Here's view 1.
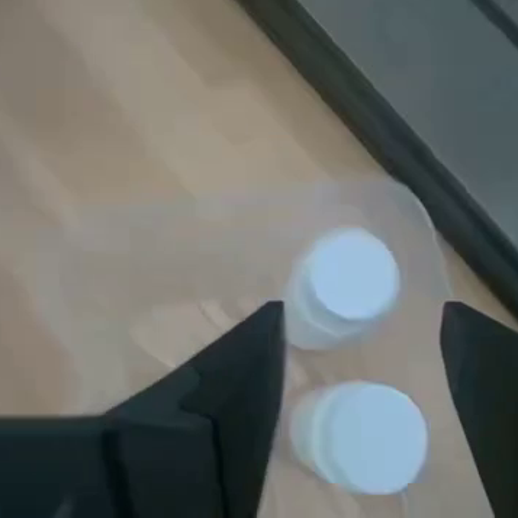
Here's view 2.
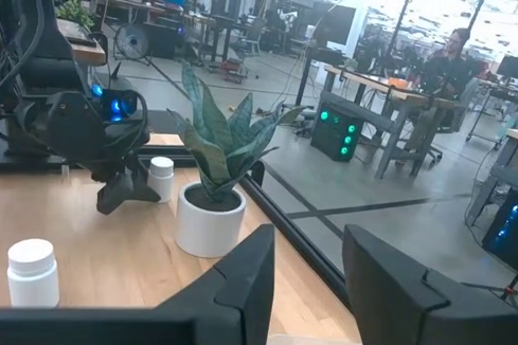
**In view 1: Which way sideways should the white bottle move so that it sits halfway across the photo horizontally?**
left

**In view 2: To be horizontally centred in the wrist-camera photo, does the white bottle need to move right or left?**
right

